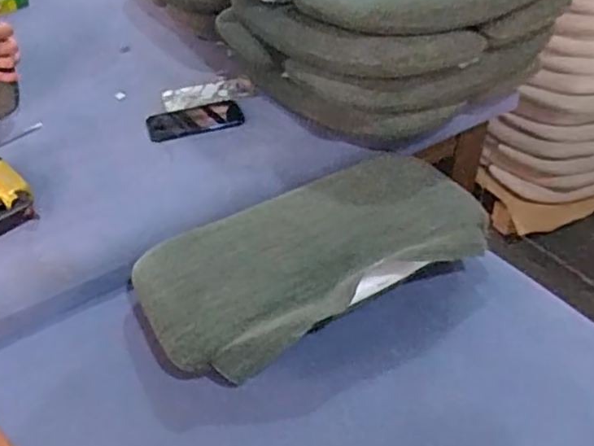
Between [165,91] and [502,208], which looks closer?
[165,91]

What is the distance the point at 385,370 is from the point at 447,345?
8.4cm

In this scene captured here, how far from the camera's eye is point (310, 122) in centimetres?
102.5

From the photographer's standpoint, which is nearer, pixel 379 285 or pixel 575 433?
pixel 575 433

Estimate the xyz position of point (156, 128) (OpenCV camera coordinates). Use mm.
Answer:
(-243, -163, 1031)

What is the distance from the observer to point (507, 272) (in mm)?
825

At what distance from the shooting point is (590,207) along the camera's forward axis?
1.879m

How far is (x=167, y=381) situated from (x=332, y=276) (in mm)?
229

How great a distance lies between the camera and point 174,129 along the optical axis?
3.375 ft

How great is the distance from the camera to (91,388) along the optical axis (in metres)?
0.688

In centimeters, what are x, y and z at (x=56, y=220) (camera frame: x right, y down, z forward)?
(-34.6, -0.4, 85.2)

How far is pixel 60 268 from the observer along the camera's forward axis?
0.794 metres

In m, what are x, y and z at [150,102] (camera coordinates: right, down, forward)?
(-0.274, -0.227, 1.116)

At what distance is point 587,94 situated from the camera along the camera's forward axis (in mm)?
1611

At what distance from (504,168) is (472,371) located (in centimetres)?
127.4

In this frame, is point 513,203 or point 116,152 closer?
point 116,152

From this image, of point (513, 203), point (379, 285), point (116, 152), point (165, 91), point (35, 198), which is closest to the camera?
point (379, 285)

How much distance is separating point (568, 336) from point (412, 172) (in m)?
0.280

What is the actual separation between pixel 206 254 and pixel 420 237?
268 mm

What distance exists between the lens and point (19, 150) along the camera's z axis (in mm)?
977

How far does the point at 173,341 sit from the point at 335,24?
512 mm

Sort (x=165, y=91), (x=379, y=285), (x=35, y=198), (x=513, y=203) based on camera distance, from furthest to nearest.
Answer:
(x=513, y=203) → (x=165, y=91) → (x=35, y=198) → (x=379, y=285)

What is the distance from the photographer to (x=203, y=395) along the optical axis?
677mm
